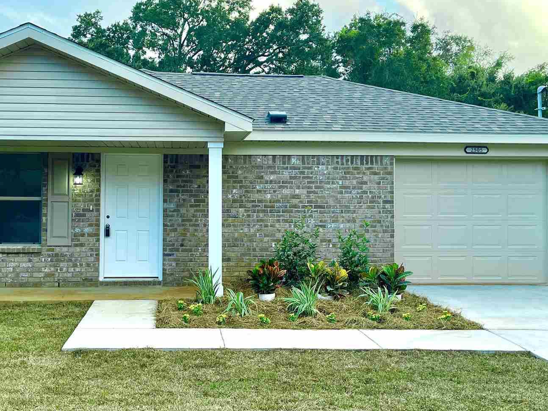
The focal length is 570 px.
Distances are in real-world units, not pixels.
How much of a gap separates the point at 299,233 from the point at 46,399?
5946 mm

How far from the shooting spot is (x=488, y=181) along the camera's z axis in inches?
405

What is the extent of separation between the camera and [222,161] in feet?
29.8

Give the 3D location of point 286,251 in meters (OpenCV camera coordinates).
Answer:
(0.19, 0.73, 9.01)

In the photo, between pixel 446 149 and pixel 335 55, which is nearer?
pixel 446 149

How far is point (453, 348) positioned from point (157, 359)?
9.68 ft

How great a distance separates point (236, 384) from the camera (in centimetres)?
459

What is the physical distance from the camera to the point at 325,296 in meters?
8.33

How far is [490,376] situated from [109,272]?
635cm

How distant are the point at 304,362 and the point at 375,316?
2.11m

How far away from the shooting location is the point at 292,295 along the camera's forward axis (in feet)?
27.2

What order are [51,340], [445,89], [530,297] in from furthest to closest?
[445,89]
[530,297]
[51,340]

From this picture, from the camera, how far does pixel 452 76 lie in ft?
130

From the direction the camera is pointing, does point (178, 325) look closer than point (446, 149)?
Yes

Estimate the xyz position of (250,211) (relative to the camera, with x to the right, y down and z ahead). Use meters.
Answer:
(-0.41, 0.10, 9.51)

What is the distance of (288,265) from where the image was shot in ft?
29.3

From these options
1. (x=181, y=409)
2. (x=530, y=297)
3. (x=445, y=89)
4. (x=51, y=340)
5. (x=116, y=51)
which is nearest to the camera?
(x=181, y=409)

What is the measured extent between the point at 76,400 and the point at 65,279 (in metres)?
5.56

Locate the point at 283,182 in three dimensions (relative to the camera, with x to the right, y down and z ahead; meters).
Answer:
(0.16, -0.39, 9.60)

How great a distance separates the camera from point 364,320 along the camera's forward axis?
714cm

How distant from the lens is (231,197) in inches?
373

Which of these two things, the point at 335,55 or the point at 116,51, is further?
the point at 335,55

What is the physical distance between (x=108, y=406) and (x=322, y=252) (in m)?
6.02
